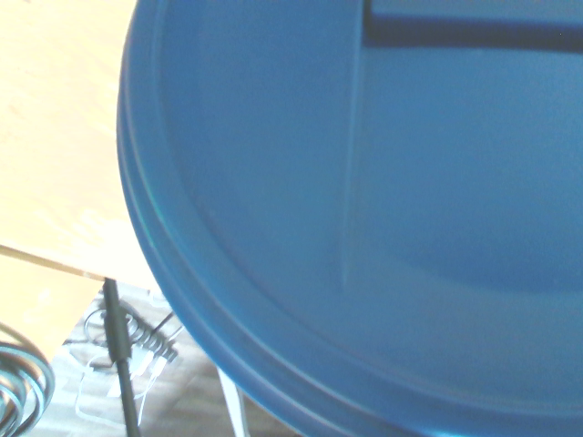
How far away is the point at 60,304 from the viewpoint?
0.590 m

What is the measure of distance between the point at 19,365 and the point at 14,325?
1.99 inches

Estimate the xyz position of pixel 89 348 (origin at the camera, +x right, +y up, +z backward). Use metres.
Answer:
(-0.709, -0.472, -1.947)

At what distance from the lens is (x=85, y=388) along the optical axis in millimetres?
2085

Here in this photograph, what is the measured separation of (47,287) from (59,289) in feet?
0.040

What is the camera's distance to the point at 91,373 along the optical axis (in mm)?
2041

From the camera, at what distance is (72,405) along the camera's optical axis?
2122 mm

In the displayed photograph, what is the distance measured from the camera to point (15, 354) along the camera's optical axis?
0.587m

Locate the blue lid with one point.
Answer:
(383, 200)

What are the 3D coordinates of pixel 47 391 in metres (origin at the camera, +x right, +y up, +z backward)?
(-0.282, -0.205, -0.643)

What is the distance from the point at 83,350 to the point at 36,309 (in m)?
1.489

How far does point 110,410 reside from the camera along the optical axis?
7.322ft

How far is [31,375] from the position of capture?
2.009 feet

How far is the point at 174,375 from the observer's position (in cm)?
217.7
